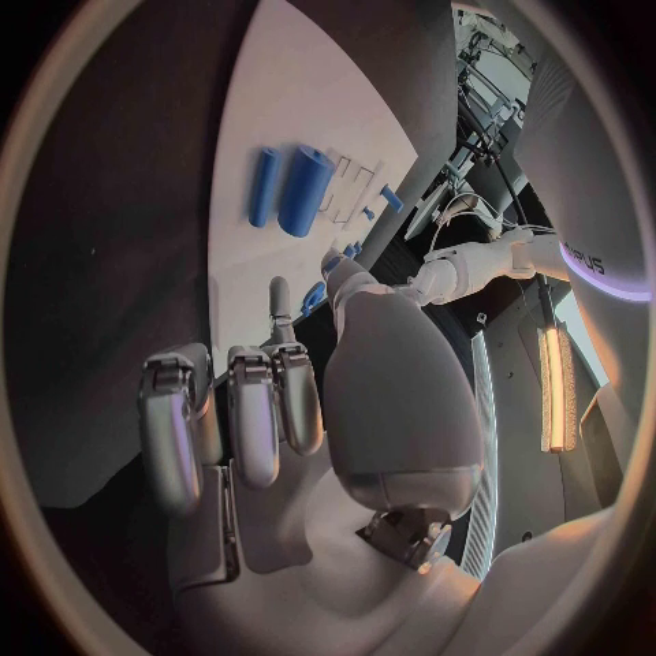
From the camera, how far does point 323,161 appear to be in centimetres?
11.5

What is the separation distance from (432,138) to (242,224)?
426 mm

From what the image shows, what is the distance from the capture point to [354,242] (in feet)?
1.184

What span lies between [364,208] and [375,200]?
37 mm

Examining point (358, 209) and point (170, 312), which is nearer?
point (170, 312)

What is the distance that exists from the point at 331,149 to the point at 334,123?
0.023 m

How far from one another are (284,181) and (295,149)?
0.93 inches

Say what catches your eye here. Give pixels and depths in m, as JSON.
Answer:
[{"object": "cylinders", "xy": [290, 189], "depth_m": 0.130}]

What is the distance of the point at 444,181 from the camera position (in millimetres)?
1118

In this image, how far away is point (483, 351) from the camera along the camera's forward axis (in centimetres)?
226.0

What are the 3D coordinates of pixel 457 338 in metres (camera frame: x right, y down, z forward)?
(2.004, 0.125, 2.326)

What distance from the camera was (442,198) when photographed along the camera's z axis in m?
1.343

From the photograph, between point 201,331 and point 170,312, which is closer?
point 170,312

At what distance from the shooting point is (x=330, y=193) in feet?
0.574

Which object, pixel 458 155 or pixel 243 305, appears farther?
pixel 458 155

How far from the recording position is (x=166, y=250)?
0.321ft

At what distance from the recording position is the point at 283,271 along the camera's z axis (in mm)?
245

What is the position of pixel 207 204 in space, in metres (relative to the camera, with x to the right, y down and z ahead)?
(-0.080, -0.069, 0.103)
